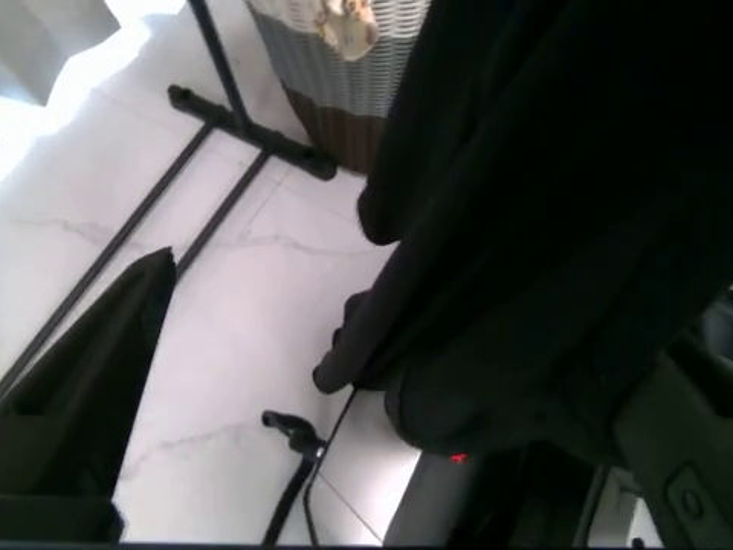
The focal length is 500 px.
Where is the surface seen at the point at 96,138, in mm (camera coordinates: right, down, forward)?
(-568, -289, 999)

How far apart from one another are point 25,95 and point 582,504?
1.189 metres

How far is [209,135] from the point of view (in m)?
0.998

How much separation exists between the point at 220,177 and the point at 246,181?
0.180 ft

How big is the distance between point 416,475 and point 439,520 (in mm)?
52

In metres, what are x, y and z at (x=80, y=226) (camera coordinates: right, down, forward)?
(-0.562, -0.095, 0.927)

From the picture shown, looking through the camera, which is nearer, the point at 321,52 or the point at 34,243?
the point at 321,52

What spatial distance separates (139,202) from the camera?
0.947m

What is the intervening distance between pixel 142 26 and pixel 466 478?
3.785 ft

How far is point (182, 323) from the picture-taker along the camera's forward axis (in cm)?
84.9

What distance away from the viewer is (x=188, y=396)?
80.3cm

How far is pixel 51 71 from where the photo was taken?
1.005 metres

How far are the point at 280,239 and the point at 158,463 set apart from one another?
1.417ft

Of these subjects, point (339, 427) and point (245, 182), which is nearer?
point (339, 427)

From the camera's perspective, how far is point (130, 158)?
98.4 centimetres

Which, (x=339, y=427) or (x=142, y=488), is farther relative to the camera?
(x=142, y=488)

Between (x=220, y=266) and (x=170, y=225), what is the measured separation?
0.456 feet

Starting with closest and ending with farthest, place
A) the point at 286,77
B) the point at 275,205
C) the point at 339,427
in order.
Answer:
the point at 339,427
the point at 286,77
the point at 275,205

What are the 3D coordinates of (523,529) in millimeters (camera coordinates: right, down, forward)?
(120, 197, 394)

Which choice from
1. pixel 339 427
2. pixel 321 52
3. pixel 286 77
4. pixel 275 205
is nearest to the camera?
pixel 339 427

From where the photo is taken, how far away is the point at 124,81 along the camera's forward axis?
3.450ft

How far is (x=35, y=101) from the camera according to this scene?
0.992 metres

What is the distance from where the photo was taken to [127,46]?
108.4 centimetres
